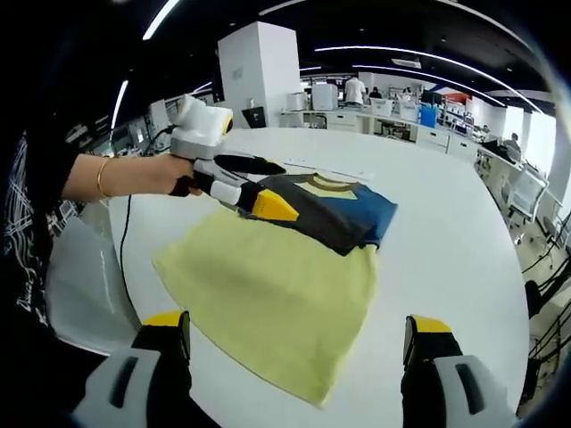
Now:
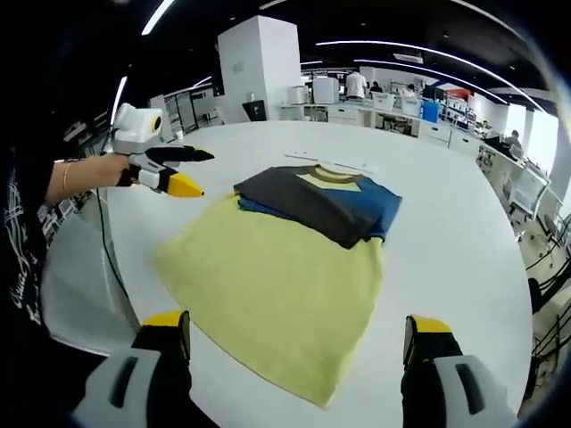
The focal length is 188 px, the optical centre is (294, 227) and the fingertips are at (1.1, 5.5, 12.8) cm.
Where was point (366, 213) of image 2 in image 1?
[361, 221]
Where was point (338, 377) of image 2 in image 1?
[332, 379]
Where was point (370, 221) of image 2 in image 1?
[365, 228]
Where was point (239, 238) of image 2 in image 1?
[238, 244]
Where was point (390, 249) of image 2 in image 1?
[384, 255]
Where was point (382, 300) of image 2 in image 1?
[376, 305]
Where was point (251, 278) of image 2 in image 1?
[248, 282]
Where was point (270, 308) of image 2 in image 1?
[267, 311]
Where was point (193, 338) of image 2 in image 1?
[192, 338]
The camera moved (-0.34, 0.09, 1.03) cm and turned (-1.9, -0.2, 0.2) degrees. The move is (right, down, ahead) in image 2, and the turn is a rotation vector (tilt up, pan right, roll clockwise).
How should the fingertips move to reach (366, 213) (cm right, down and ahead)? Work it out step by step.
Match in image 1: (361, 221)
Lens distortion: small
With the camera's turn undone = (361, 221) rotated by (1.9, 0.2, -0.2) degrees = (362, 215)
Parallax in x = 362 - 366 = -4 px, too small to triangulate
Estimated depth ≈ 31.2 cm
Right of the camera ≈ 12.5 cm
Down from the camera ≈ -2.5 cm
From the fingertips = (right, down, depth) - fingertips = (12.5, -2.5, 31.2) - (1.1, 5.5, 12.8) = (11.4, -8.0, 18.4) cm
Would closing now pinch that exact spot? no
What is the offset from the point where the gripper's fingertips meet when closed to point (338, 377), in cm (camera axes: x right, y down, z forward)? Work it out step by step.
Match in image 1: (332, 379)
Lens distortion: too large to triangulate
Estimated depth ≈ 13.9 cm
Right of the camera ≈ 4.3 cm
Down from the camera ≈ 14.8 cm
From the fingertips = (right, down, depth) - fingertips = (4.3, 14.8, 13.9) - (1.1, 5.5, 12.8) = (3.2, 9.3, 1.1) cm
Would closing now pinch that exact spot? no
